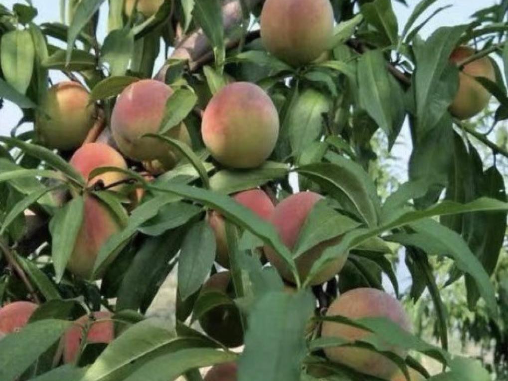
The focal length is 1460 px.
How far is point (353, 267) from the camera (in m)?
1.25
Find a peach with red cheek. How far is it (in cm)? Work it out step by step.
Position in the image: (351, 333)
Edge pixels: (363, 287), (364, 372)
Size in pixels = sqrt((364 - 363)^2 + (372 - 287)^2) = 85 px
Real size ≈ 6.3 cm
Depth = focal length * real size / size in pixels = 1460 * 6.3 / 85 = 108.2 cm
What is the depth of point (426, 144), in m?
1.33
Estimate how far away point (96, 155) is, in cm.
134.1
